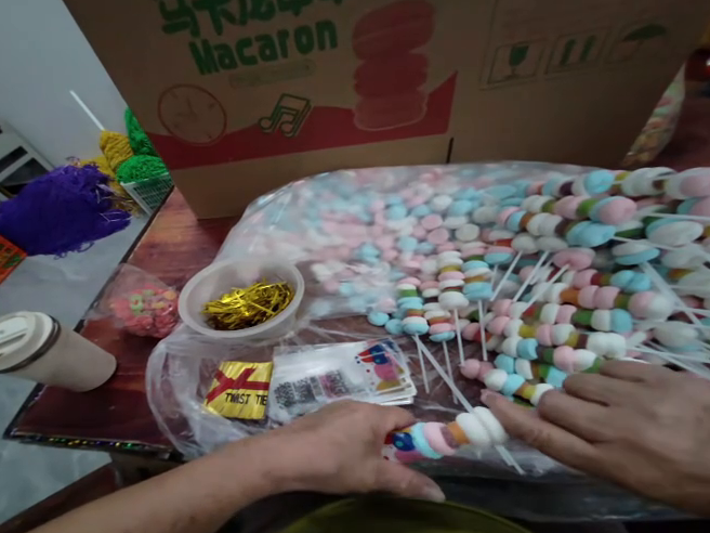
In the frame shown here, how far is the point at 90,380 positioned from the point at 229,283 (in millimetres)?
244

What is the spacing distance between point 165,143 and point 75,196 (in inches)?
63.71

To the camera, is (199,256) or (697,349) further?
(199,256)

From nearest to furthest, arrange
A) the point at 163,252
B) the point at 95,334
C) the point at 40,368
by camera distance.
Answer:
the point at 40,368
the point at 95,334
the point at 163,252

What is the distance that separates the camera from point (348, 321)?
0.440 meters

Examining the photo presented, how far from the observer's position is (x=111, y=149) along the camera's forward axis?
5.349 ft

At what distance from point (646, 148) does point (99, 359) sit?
2.890 feet

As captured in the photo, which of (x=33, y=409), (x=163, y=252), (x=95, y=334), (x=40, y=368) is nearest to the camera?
(x=40, y=368)

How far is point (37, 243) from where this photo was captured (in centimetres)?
166.4

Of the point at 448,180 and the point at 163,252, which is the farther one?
the point at 163,252

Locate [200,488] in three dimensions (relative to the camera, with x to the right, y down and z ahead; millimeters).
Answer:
(-88, 170, 171)

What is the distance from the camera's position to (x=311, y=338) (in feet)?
1.375

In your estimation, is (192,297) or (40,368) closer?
(40,368)

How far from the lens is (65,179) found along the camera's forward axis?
1639mm

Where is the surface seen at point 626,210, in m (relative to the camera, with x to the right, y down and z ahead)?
(0.213, -0.057, 0.332)

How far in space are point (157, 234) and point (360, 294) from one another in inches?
17.94

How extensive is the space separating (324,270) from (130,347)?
318 millimetres

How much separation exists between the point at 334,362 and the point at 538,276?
0.239 meters

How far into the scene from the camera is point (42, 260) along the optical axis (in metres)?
1.660

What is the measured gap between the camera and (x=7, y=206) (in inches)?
67.73

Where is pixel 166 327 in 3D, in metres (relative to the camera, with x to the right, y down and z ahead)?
(-0.259, 0.110, 0.420)

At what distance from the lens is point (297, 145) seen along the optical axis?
54.9cm

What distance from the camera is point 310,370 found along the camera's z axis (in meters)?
0.378
